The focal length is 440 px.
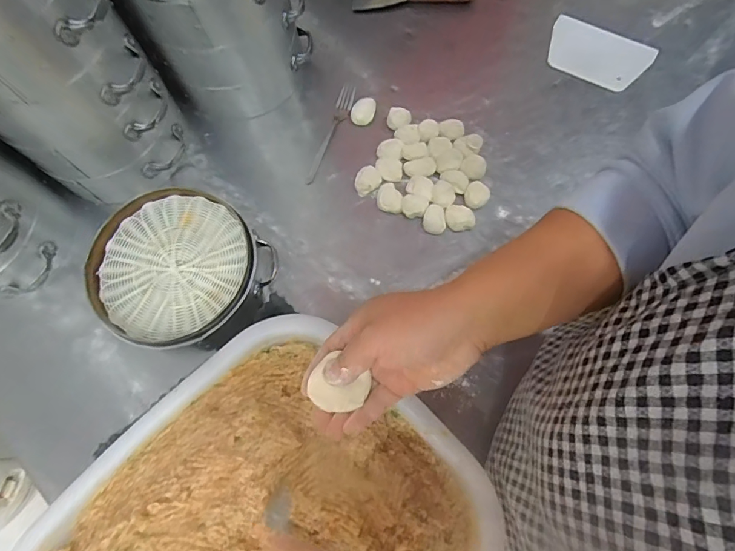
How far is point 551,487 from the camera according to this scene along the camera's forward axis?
262mm

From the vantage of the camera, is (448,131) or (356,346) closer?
(356,346)

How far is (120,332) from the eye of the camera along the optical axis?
500 mm

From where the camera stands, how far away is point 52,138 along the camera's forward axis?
1.624 feet

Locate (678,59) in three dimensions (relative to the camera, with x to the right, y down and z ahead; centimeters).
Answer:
(47.0, -32.6, 66.7)

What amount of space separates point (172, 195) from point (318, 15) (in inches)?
15.02

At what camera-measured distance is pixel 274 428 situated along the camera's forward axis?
0.376 metres

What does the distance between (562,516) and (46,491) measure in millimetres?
555

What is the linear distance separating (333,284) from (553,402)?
0.329 meters

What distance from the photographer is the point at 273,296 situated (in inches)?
21.99

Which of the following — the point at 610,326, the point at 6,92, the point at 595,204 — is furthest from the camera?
the point at 6,92

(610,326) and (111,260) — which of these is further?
(111,260)

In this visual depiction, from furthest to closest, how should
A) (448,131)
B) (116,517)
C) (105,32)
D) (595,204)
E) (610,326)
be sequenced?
(448,131) > (105,32) > (116,517) > (595,204) > (610,326)

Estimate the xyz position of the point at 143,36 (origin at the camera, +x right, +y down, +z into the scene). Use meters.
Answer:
(-0.277, -0.296, 0.547)

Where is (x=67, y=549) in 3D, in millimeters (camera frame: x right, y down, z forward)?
(-255, 233, 376)

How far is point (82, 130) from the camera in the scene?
50.9 cm

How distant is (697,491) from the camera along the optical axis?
17.9 centimetres

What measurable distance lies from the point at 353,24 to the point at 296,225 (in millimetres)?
358

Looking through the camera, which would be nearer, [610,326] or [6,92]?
[610,326]

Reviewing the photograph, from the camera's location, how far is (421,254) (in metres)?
0.574

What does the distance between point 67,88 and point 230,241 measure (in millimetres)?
233

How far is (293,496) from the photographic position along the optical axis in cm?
34.6

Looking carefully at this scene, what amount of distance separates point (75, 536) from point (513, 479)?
37.8 cm
